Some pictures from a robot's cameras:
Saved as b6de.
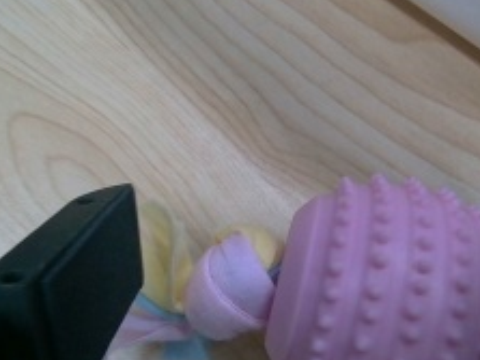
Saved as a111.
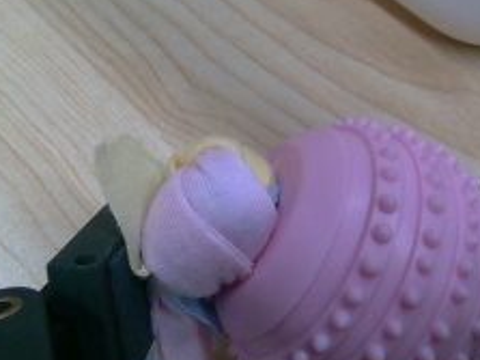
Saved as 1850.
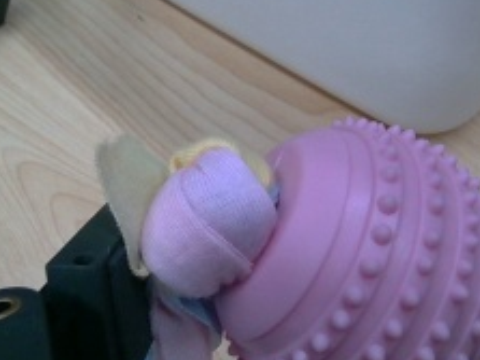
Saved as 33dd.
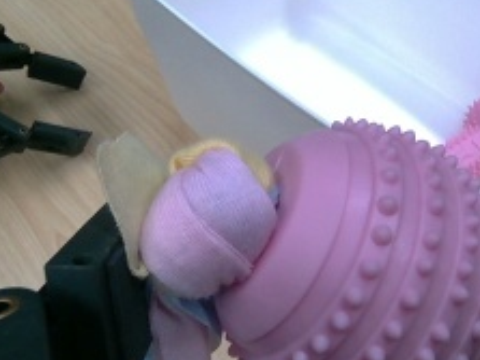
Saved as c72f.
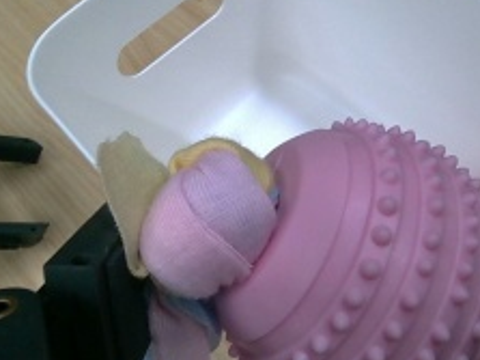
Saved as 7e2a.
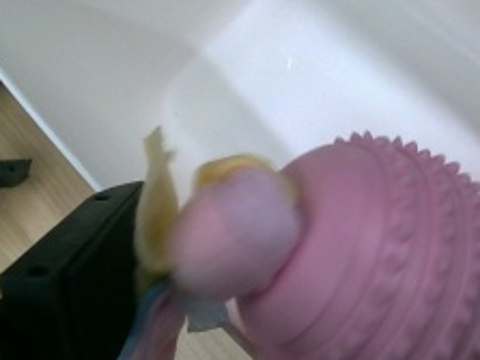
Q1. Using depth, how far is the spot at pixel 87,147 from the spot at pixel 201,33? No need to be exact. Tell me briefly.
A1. About 152 mm.

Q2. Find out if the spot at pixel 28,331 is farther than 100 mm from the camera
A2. no

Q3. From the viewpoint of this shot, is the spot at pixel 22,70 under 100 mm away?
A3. no

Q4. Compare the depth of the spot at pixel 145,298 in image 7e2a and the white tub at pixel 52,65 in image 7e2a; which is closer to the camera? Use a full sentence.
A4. The spot at pixel 145,298 in image 7e2a is the nearer one.

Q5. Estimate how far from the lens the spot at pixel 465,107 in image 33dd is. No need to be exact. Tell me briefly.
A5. I'd estimate 338 mm.

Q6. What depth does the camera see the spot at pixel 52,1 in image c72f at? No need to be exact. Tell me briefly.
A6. About 469 mm from the camera.

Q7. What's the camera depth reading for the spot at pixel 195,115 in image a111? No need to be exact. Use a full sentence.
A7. The camera is 140 mm from the spot at pixel 195,115 in image a111.

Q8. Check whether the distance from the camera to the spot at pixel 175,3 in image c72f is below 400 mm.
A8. yes

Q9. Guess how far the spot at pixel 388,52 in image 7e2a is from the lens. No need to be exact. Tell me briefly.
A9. It's roughly 261 mm from the lens.

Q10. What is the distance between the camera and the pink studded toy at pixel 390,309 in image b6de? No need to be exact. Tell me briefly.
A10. Maybe 82 mm.

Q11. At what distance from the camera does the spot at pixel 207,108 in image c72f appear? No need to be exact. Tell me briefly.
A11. 359 mm, roughly.

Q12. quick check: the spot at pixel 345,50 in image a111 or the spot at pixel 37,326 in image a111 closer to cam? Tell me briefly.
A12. That's the spot at pixel 37,326 in image a111.

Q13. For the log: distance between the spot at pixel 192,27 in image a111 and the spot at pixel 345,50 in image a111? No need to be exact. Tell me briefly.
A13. approx 49 mm

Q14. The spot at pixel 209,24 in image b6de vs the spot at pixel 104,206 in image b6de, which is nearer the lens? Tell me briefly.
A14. Looks like the spot at pixel 104,206 in image b6de.

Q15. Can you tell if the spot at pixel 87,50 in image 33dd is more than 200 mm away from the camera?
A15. yes

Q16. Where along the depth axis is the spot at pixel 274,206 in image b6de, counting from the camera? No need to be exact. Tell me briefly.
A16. It's 145 mm away.

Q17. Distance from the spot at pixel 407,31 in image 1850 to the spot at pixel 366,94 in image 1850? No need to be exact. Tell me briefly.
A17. Just about 49 mm.

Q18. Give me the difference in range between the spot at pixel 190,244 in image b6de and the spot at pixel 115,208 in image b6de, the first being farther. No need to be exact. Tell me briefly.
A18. by 55 mm

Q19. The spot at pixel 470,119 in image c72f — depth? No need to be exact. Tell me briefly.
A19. Maybe 270 mm.

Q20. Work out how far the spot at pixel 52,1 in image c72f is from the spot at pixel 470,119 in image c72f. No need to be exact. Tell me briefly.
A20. Around 395 mm, point to point.

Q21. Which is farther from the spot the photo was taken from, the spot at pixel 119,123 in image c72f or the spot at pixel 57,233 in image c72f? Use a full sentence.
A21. The spot at pixel 57,233 in image c72f, it's more distant.

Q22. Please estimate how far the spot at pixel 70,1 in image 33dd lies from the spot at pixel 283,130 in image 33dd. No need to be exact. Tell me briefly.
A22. The distance is about 351 mm.

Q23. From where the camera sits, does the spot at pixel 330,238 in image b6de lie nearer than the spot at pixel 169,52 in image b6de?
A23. yes

